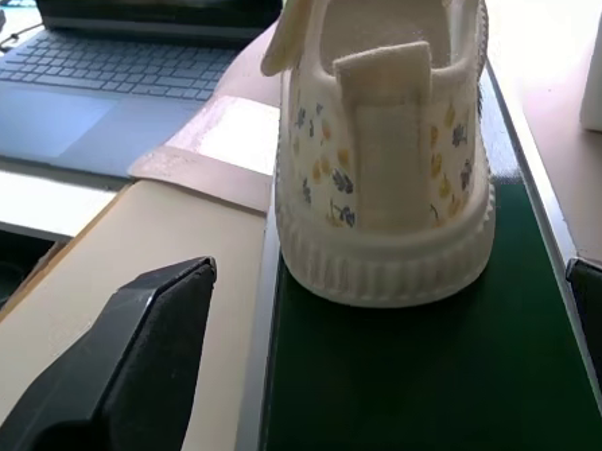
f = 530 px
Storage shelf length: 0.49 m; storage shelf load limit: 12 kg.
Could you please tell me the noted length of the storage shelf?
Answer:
The storage shelf is noted as 0.49 m long.
Please identify which of the surface at <302, 287> and the surface at <346, 102> is nearest the camera. Answer in a sentence.
Answer:
In this photo, of the surface at <302, 287> and the surface at <346, 102>, the one closer to the camera is the surface at <346, 102>.
Looking at this photo, what's the depth of the single cream-white fabric shoe located at <384, 155>, in m? Answer in a sentence.
Answer:
The camera sees the single cream-white fabric shoe located at <384, 155> at a depth of 0.106 m.
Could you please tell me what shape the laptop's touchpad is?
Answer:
Roughly rectangular
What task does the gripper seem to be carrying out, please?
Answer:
Reaching to pick up a shoe
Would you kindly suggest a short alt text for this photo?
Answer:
Floral cream shoe between dark gripper fingers
More than 0.079 m between the camera and the surface at <439, 396>? Return a boolean.
Answer:
True
